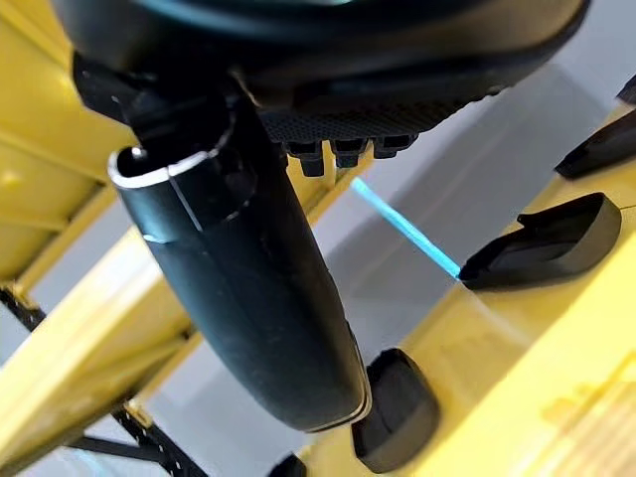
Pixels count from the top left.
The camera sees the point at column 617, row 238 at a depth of 41 cm.
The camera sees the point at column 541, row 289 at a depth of 46 cm.
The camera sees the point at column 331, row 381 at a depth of 9 cm.
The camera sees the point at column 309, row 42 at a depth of 5 cm.
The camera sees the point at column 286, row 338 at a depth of 7 cm.
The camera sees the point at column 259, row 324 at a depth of 7 cm.
